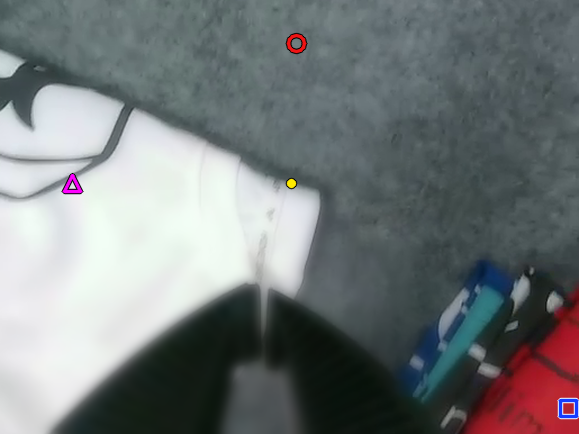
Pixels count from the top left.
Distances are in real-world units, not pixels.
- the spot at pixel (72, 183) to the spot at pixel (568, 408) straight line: 255 millimeters
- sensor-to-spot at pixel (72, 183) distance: 241 millimeters
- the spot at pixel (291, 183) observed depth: 270 millimeters
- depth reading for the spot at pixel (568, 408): 235 millimeters
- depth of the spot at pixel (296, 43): 264 millimeters
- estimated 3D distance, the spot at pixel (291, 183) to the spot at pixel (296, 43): 73 millimeters
